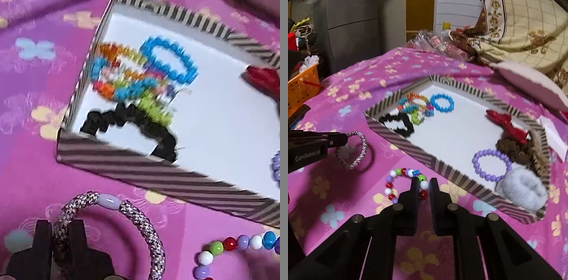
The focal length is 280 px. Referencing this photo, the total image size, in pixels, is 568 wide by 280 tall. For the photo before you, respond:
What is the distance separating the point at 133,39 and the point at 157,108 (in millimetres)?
111

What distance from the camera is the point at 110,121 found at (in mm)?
212

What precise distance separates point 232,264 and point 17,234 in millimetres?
151

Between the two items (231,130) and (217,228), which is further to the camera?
(231,130)

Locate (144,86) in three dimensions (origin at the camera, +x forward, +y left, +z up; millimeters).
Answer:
(230, -5, 44)

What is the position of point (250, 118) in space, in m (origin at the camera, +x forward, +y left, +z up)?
(0.286, -0.122, 0.024)

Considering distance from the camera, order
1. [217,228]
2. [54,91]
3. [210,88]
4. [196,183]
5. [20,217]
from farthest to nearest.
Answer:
1. [210,88]
2. [54,91]
3. [217,228]
4. [196,183]
5. [20,217]

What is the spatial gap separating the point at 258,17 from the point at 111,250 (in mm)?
567

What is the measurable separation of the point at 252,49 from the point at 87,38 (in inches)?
8.43

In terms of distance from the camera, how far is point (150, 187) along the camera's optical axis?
0.620ft

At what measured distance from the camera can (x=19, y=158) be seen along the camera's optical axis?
0.175 metres

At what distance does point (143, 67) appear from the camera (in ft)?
0.883

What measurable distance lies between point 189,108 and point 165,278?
15.3cm

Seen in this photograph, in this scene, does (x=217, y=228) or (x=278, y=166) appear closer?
(x=217, y=228)

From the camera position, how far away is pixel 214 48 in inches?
13.52

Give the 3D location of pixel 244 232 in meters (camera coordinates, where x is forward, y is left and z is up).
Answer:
(0.203, -0.086, -0.069)

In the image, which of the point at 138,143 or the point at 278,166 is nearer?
the point at 138,143

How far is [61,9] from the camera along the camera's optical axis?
29.8 centimetres

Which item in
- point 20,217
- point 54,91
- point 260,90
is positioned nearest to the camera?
point 20,217

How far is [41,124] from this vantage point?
0.197 m

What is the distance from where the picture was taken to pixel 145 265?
0.537 feet

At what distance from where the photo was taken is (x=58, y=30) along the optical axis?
274 mm

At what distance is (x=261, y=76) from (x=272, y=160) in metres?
0.108
